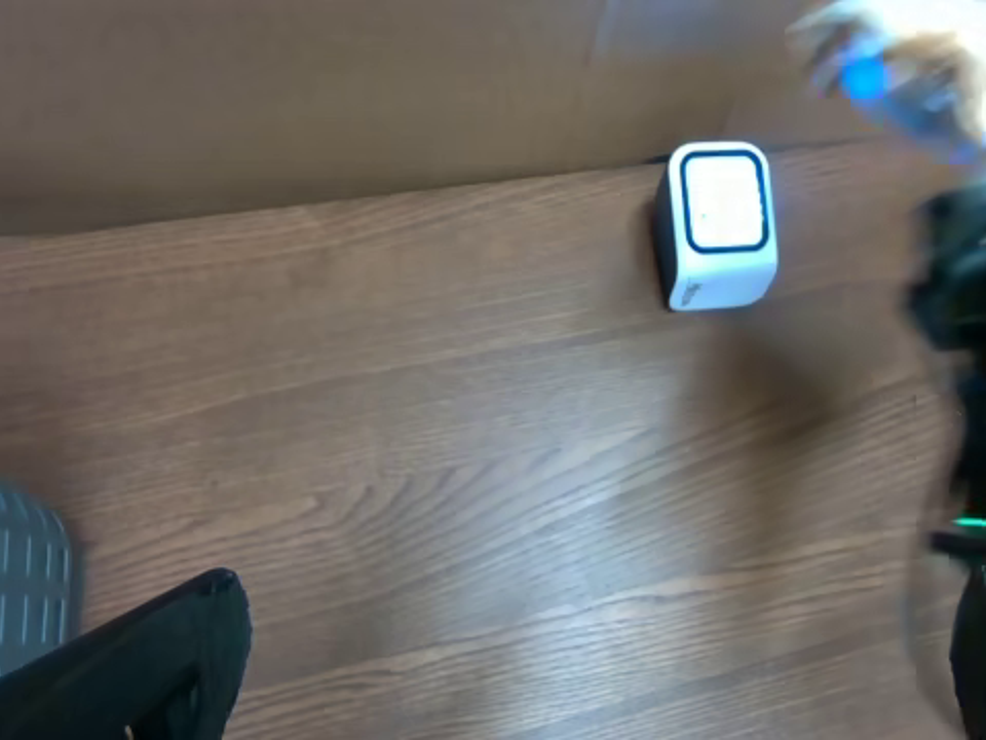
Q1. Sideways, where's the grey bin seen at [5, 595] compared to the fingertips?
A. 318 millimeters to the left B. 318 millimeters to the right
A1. A

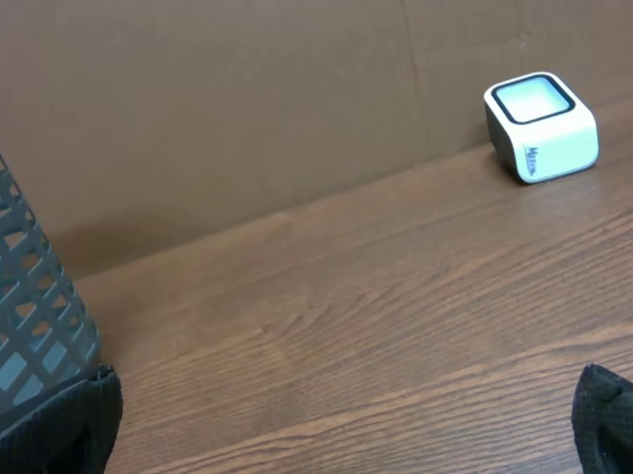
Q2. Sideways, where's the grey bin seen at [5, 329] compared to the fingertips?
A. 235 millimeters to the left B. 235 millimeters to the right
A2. A

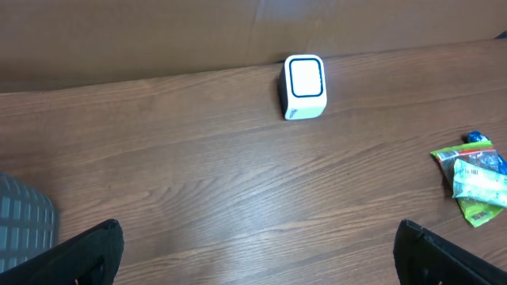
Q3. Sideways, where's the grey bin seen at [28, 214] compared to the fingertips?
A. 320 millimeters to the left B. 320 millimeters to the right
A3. A

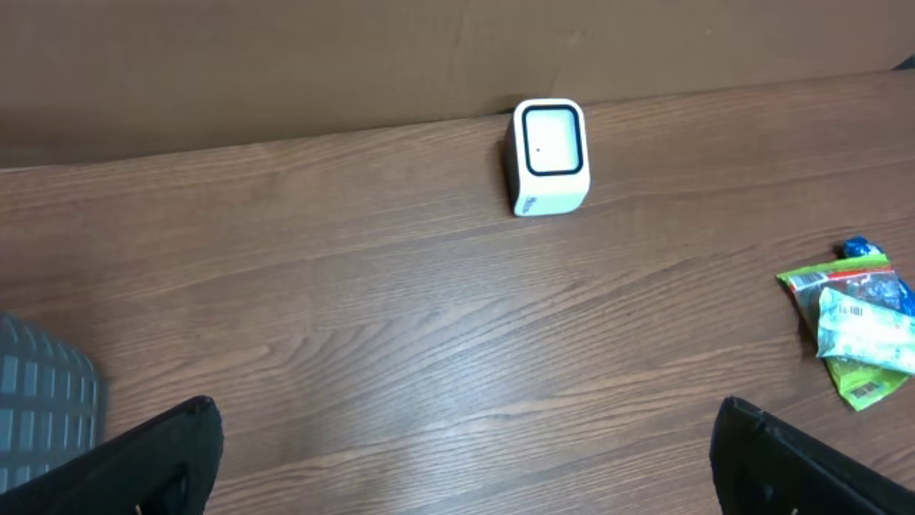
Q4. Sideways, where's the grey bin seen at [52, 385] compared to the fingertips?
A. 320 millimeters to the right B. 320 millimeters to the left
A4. B

